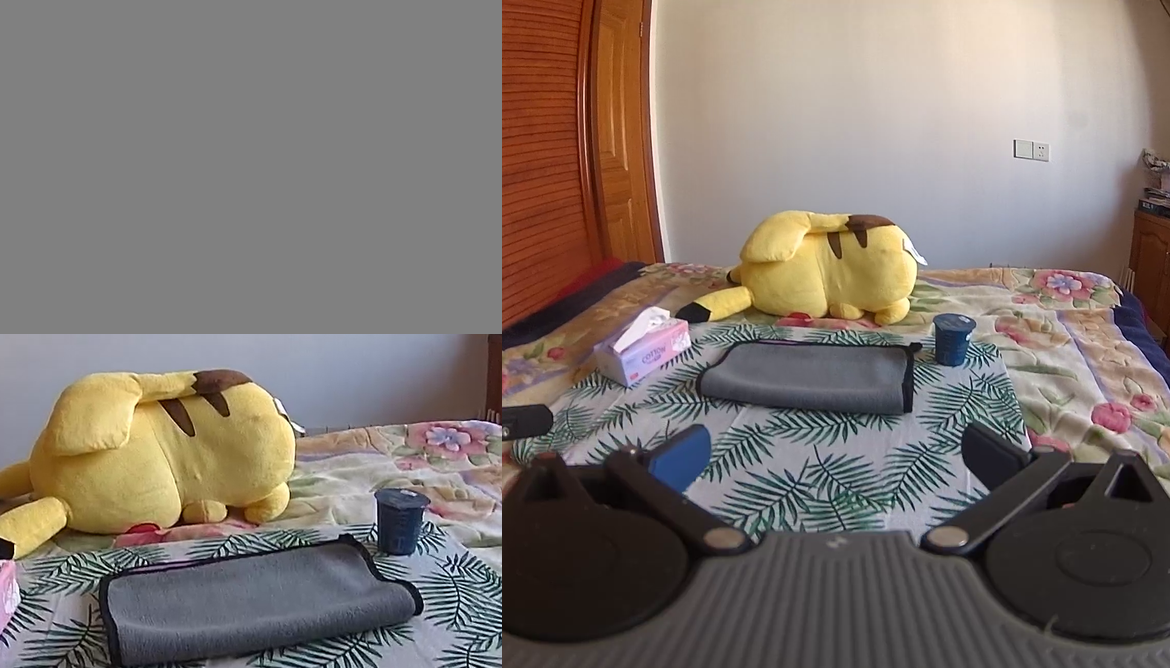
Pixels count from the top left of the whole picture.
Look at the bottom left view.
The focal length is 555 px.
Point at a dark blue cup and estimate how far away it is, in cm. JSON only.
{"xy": [400, 521], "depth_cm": 61.5}
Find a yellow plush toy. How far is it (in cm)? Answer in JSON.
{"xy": [163, 454], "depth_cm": 74.5}
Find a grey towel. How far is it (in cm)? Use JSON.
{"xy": [252, 606], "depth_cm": 52.7}
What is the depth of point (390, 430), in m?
1.096
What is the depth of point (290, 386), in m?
1.749
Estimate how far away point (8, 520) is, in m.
0.668
